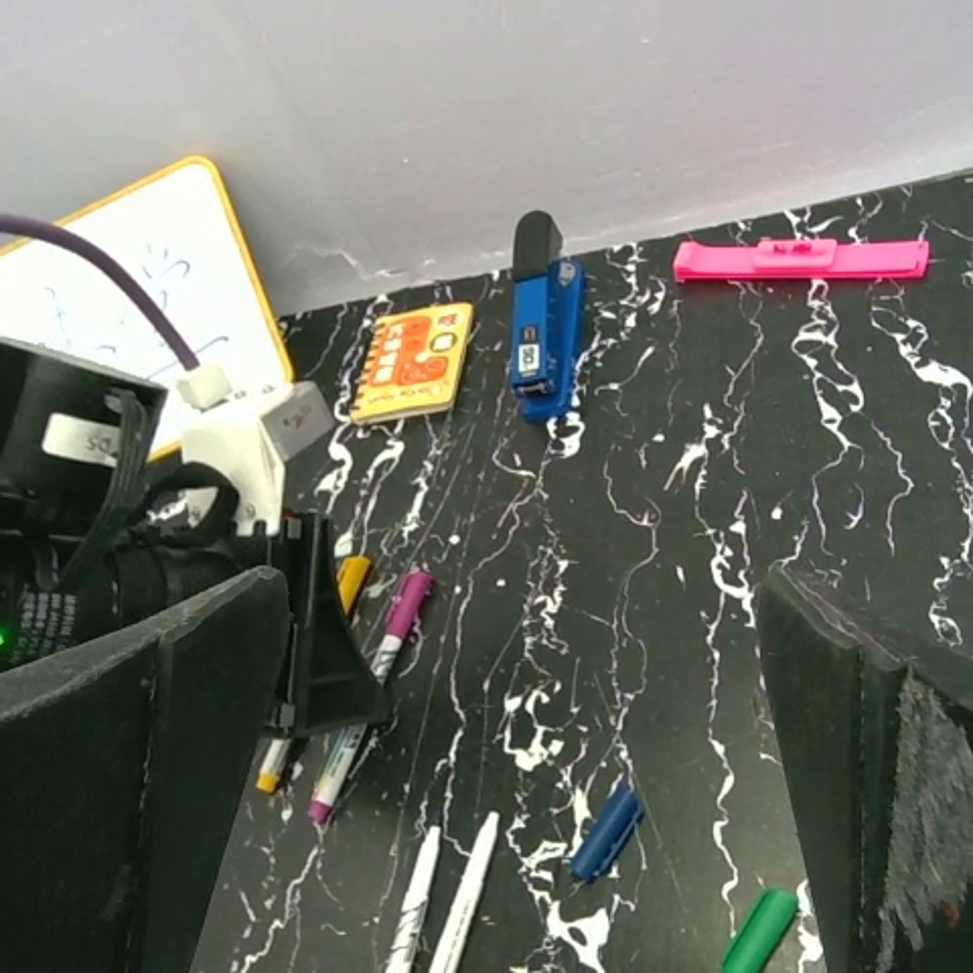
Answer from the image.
**Question:** Would the gripper be moving away from the green cap at pixel (773, 913) if it shifted to the right?
**Answer:** no

**Question:** Direction check: does moving the green cap at pixel (773, 913) to the blue pen cap at pixel (611, 832) mean going left or right in the image?
**Answer:** left

